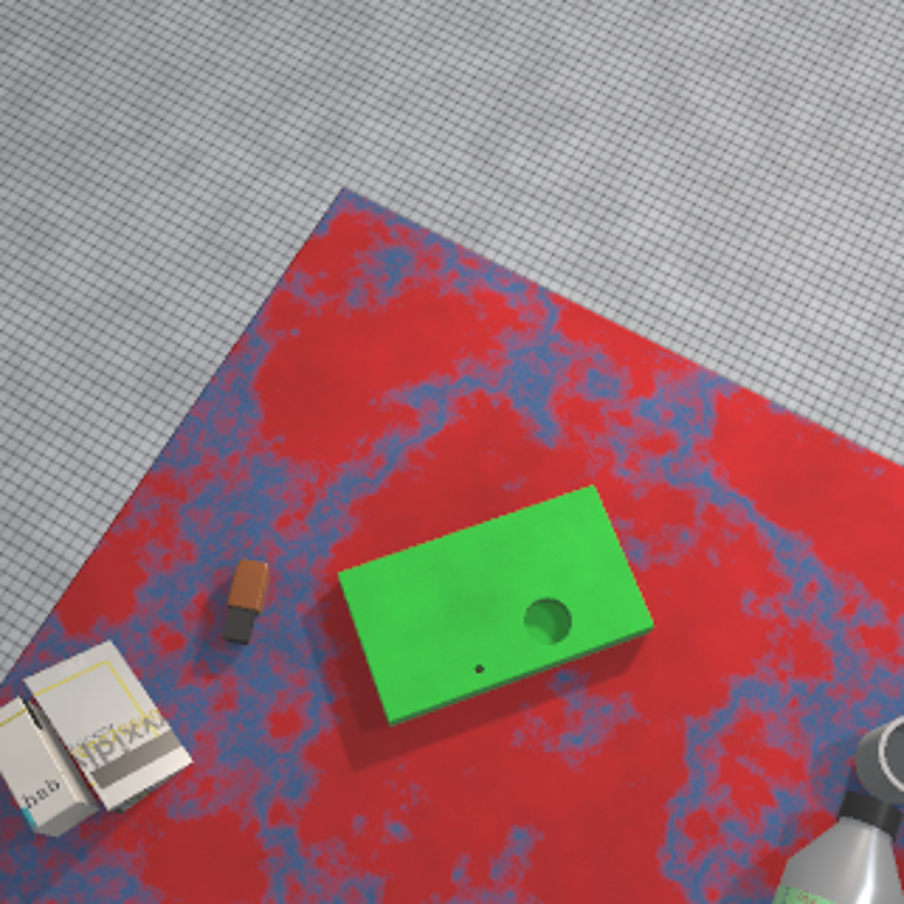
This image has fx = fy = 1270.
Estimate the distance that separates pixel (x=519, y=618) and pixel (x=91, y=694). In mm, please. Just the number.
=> 234
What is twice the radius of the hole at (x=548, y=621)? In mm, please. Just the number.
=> 26
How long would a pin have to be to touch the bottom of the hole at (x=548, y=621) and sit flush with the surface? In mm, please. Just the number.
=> 10
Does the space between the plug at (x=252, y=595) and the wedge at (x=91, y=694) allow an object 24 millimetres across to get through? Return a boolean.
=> true
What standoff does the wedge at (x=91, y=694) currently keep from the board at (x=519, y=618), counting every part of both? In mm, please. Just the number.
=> 106
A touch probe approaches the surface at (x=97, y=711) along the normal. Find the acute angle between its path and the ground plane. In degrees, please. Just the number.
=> 58
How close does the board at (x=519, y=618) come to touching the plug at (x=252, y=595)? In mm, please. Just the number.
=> 39
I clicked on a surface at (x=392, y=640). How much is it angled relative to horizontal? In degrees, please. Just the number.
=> 0
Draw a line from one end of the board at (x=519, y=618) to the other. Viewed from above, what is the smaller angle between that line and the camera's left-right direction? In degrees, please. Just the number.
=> 20
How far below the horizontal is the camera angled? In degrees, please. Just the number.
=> 69
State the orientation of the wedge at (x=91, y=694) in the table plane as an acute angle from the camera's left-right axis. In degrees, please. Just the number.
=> 53
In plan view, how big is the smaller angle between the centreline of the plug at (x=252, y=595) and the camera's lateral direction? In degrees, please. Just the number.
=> 80
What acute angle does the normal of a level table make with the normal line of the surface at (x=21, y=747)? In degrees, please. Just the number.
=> 0
